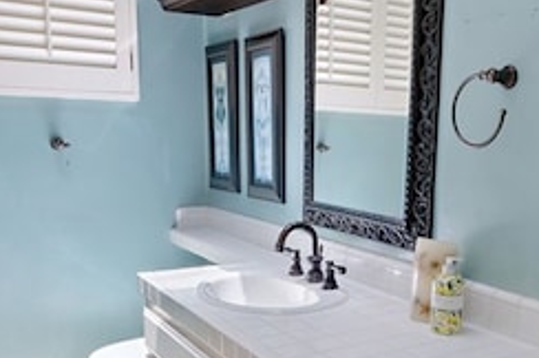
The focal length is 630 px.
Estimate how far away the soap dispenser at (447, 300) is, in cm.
145.3
